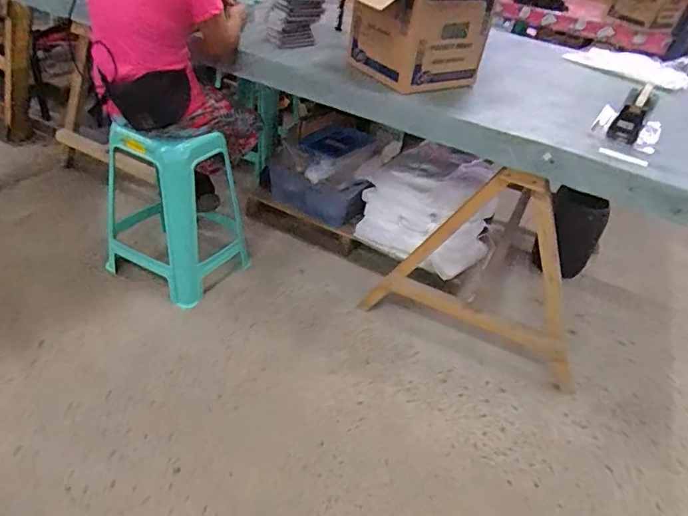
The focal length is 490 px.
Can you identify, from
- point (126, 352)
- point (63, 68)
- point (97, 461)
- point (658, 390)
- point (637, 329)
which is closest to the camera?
point (97, 461)

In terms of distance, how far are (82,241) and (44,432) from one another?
31.60 inches

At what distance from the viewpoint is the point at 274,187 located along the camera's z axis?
78.22 inches

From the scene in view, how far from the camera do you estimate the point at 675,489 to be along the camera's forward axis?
1416 millimetres

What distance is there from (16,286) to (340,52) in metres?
1.383

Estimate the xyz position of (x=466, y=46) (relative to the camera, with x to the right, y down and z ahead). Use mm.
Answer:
(343, -593, 1388)

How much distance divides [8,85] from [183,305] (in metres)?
1.515

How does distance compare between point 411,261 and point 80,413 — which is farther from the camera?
point 411,261

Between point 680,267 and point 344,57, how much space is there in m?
1.806

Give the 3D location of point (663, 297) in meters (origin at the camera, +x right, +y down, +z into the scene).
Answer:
(1.333, 0.165, 2.068)

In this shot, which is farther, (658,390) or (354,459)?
(658,390)

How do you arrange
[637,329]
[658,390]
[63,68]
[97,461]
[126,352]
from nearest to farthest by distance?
[97,461], [126,352], [658,390], [637,329], [63,68]

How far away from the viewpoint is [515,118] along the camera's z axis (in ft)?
4.603

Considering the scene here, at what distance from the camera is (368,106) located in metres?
1.375

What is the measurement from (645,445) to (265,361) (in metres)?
1.211

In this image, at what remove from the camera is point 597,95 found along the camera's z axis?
1.562m

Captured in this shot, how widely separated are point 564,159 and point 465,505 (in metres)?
0.913

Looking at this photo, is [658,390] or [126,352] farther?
[658,390]

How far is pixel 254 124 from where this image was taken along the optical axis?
169.4cm

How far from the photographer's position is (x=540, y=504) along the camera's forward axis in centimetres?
132.0

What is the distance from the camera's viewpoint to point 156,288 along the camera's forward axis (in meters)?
1.758

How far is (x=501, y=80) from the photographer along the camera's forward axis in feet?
4.992

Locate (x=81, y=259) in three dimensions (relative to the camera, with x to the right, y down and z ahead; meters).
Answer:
(-0.969, 0.006, 1.826)
